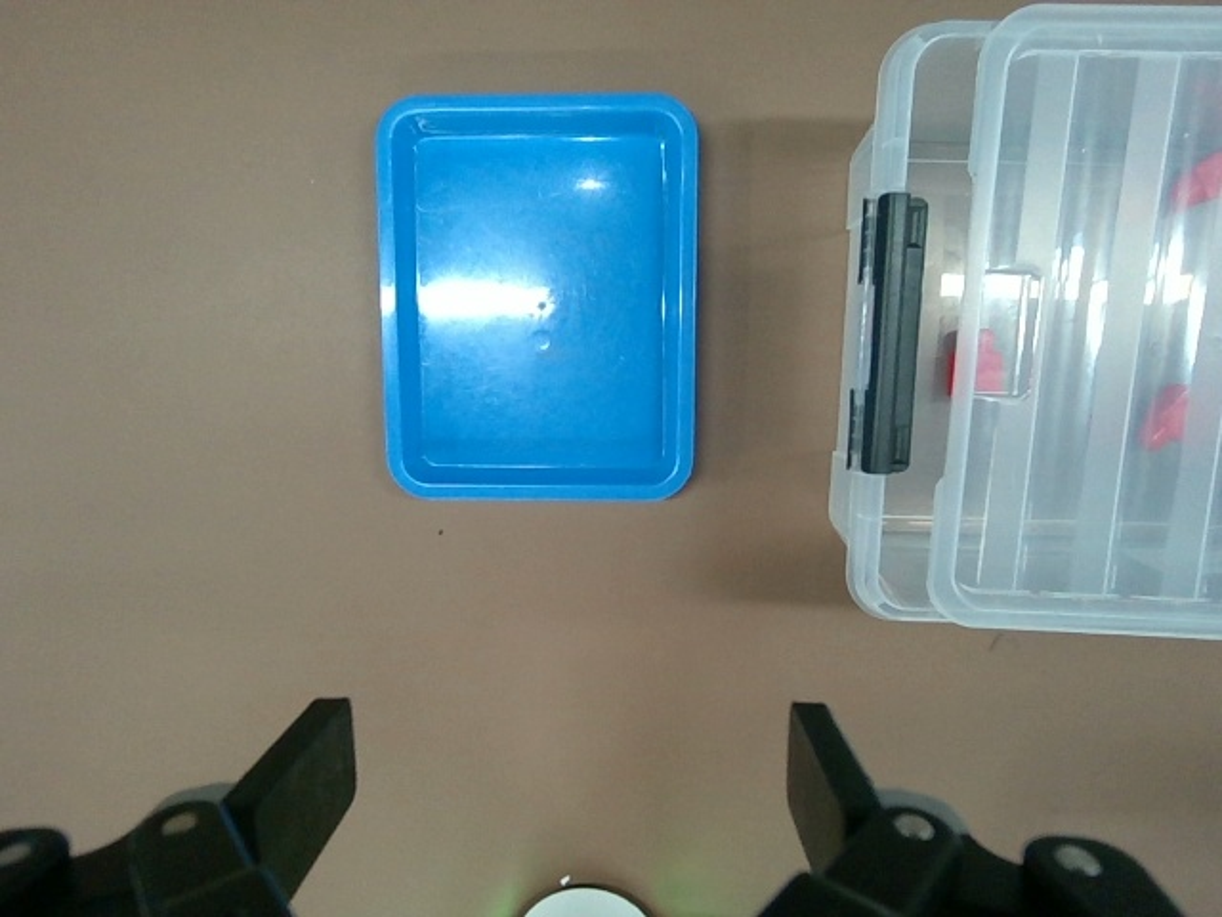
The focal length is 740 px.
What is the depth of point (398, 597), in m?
0.686
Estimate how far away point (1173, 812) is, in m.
0.699
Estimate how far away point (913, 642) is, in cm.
68.1
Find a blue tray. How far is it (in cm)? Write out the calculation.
Pixel: (537, 214)
Endpoints: (536, 96), (536, 497)
Size in pixels = 497 - 96 = 401 px
Physical size ≈ 32.9 cm
Depth = focal length * physical size / size in pixels = 740 * 32.9 / 401 = 60.7 cm
